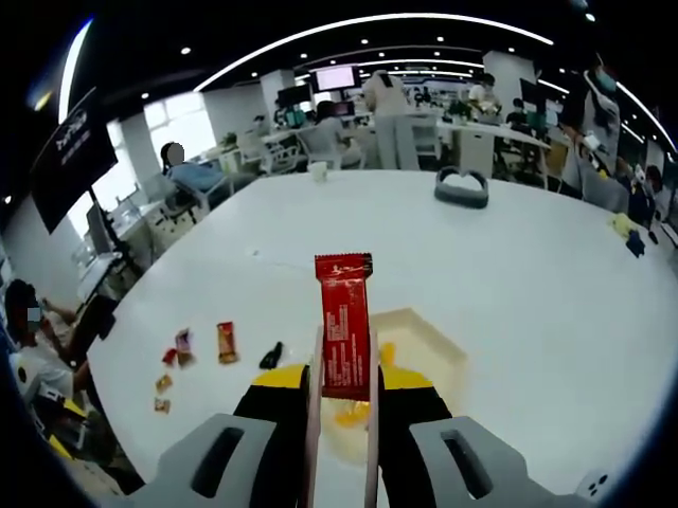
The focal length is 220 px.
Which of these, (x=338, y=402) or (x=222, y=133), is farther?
(x=222, y=133)

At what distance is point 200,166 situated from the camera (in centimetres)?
156.0

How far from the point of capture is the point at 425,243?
0.464 metres

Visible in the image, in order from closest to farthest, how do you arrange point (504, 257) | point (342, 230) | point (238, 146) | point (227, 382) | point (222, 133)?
point (227, 382) < point (504, 257) < point (342, 230) < point (238, 146) < point (222, 133)

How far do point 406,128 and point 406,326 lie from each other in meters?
2.151

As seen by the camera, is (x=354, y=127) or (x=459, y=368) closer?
(x=459, y=368)

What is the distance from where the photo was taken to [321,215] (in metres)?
0.632

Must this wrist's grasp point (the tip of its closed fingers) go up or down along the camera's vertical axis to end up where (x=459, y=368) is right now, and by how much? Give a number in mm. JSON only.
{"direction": "down", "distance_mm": 82}

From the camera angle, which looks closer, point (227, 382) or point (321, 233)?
point (227, 382)

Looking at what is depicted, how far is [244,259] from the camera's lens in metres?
0.527

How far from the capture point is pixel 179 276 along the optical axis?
1.733 feet

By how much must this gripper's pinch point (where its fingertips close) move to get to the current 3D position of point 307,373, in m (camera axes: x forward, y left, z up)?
(-0.032, 0.028, 0.003)

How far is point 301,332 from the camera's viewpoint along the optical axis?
0.343 m

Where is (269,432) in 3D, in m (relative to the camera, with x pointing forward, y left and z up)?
(0.050, 0.022, -0.051)

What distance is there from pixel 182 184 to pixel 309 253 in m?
1.867

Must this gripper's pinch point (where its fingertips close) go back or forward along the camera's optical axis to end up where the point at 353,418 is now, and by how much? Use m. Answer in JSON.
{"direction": "forward", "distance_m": 0.091}

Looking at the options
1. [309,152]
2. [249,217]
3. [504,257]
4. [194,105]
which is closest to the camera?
[504,257]

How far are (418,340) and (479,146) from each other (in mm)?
2491

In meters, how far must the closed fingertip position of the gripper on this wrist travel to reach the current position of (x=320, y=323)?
0.234

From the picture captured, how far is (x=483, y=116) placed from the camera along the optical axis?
2.299 meters

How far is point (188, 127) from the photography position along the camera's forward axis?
3.407 metres

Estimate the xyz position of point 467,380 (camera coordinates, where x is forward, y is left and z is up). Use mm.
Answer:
(223, -158, -150)

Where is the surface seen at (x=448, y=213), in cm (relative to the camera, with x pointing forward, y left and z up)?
(54.6, -28.5, 13.2)

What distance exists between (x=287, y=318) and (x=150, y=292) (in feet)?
1.648

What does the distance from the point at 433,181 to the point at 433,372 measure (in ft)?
2.217

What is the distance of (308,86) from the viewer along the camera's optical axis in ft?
9.099

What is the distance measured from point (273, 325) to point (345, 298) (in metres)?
0.272
